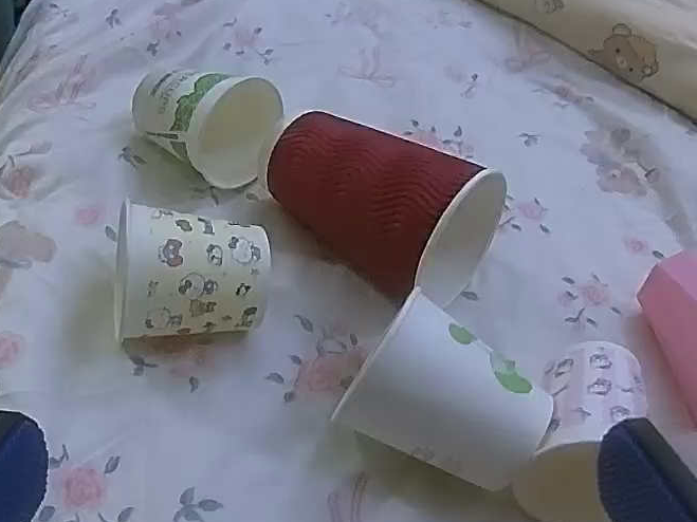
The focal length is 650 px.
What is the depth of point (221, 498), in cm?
26.1
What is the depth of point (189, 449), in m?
0.28
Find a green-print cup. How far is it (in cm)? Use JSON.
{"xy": [206, 117], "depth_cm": 36.6}
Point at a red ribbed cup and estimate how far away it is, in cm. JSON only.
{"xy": [381, 202], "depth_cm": 32.4}
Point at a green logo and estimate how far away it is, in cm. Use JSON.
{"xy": [512, 379], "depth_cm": 26.4}
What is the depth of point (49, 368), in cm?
28.4
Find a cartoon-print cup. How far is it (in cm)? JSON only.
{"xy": [196, 276], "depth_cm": 29.0}
